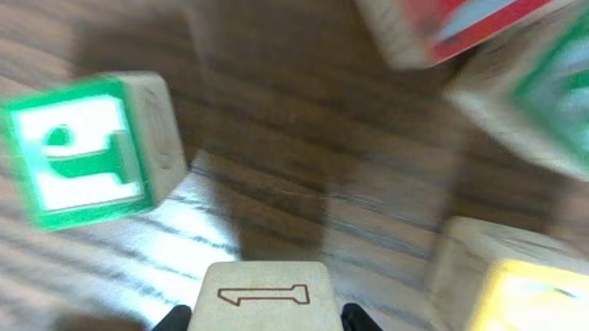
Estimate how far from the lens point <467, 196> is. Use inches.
4.9
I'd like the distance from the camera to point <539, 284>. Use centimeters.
9.7
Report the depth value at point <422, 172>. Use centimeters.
12.2
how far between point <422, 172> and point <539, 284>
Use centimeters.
4.0
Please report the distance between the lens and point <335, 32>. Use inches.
4.5
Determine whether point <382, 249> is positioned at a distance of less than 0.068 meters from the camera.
No
